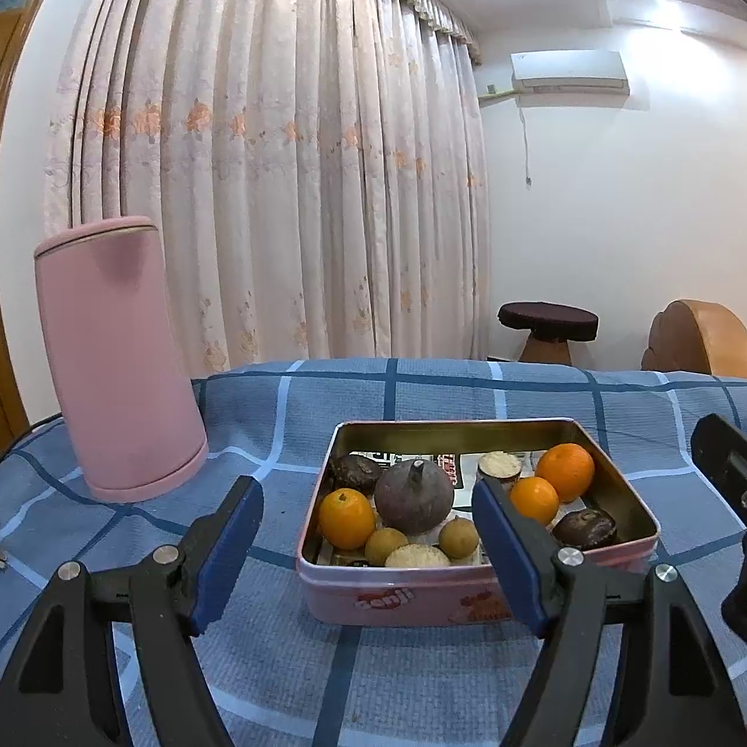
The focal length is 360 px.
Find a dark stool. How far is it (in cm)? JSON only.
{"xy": [547, 328], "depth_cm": 180.6}
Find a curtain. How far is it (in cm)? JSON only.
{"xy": [266, 175], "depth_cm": 99.6}
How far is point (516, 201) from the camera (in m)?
2.12
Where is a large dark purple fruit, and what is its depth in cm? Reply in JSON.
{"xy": [414, 501], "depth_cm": 20.7}
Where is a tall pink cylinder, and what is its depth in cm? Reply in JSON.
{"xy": [116, 359], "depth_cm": 22.7}
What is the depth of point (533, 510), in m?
0.21
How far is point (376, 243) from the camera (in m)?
1.40
